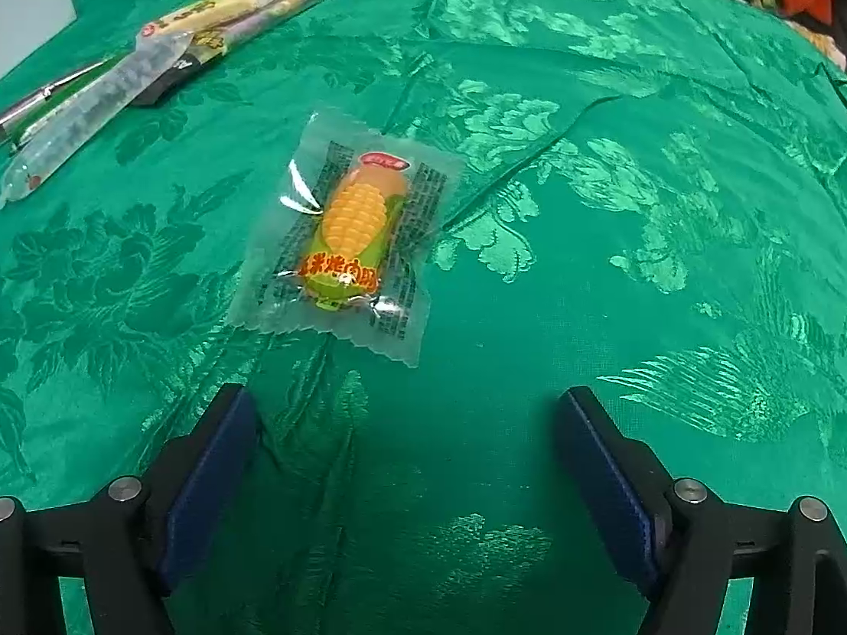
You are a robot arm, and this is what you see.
Input: Measure the width of the corn-shaped snack seen at (x=339, y=268) from the image.
Output: Somewhere near 2.1 cm.
Input: When you look at this photo, can you tell me which of the two, the green floral-patterned cloth seen at (x=679, y=227) or the corn-shaped snack seen at (x=339, y=268), is positioned farther away from the camera that took it?
Output: Looks like the green floral-patterned cloth.
